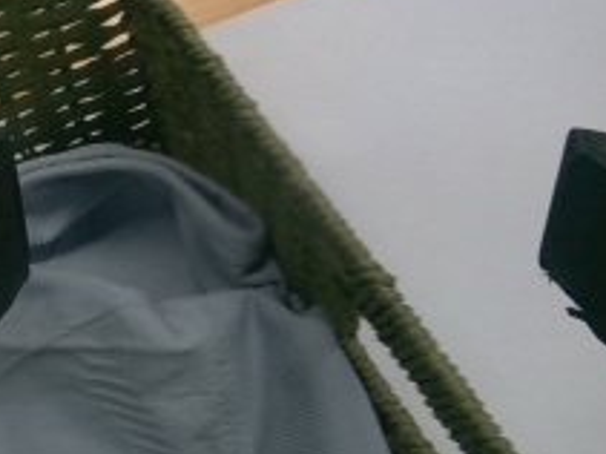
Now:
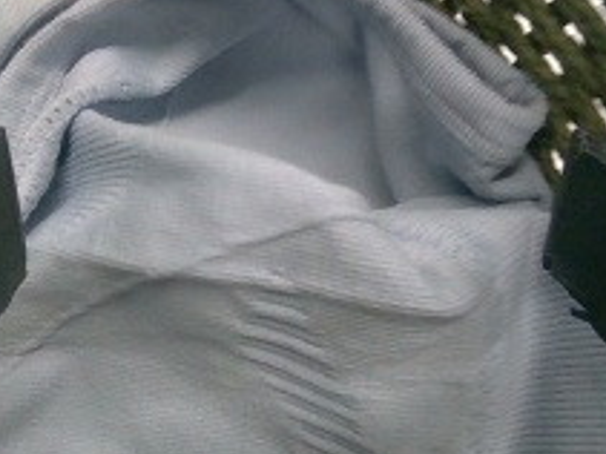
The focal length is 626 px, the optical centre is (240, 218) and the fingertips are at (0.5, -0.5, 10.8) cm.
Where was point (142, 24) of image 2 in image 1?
[34, 199]
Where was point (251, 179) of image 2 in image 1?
[80, 288]
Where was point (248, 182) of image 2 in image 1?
[79, 290]
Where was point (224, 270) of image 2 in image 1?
[69, 342]
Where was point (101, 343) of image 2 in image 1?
[9, 398]
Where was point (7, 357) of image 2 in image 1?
out of view
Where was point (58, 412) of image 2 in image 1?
out of view
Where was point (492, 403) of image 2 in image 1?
[234, 403]
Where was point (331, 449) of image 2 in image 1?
[147, 446]
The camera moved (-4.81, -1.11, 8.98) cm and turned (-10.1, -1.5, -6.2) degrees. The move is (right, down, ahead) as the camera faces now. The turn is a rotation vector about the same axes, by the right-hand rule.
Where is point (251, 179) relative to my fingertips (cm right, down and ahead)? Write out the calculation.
In image 1: (80, 288)
Lens distortion: small
Without the rotation = (80, 288) rotated by (10.1, 1.5, 6.2) degrees = (97, 161)
Disparity in x = 97 − 251 = -154 px
Pixels from centre = 97 − 240 = -143 px
Depth = (focal length × move right − pixels from centre × move ahead) ÷ disparity = (626 × (-4.81) − (-143) × 8.98) ÷ (-154) = (-3011.06 − (-1284.14)) ÷ (-154) = -1726.92 ÷ (-154) = 11.2 cm
Right of the camera = (x − centre x) × depth ÷ focal length = (251 − 240) × 11.2 ÷ 626 = 0.2 cm
Down from the camera = (y − centre y) × depth ÷ focal length = (179 − 218) × 11.2 ÷ 626 = -0.7 cm
From the fingertips = (right, down, depth) − fingertips = (0.2, -0.7, 11.2) − (0.5, -0.5, 10.8) = (-0.3, -0.2, 0.4) cm
Between the fingers? yes
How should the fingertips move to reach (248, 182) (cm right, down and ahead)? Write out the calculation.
In image 1: (79, 290)
Lens distortion: small
Without the rotation = (79, 290) rotated by (10.1, 1.5, 6.2) degrees = (96, 163)
Disparity in x = 96 − 248 = -152 px
Pixels from centre = 96 − 240 = -144 px
Depth = (focal length × move right − pixels from centre × move ahead) ÷ disparity = (626 × (-4.81) − (-144) × 8.98) ÷ (-152) = (-3011.06 − (-1293.12)) ÷ (-152) = -1717.94 ÷ (-152) = 11.3 cm
Right of the camera = (x − centre x) × depth ÷ focal length = (248 − 240) × 11.3 ÷ 626 = 0.1 cm
Down from the camera = (y − centre y) × depth ÷ focal length = (182 − 218) × 11.3 ÷ 626 = -0.6 cm
From the fingertips = (right, down, depth) − fingertips = (0.1, -0.6, 11.3) − (0.5, -0.5, 10.8) = (-0.4, -0.1, 0.5) cm
Between the fingers? maybe
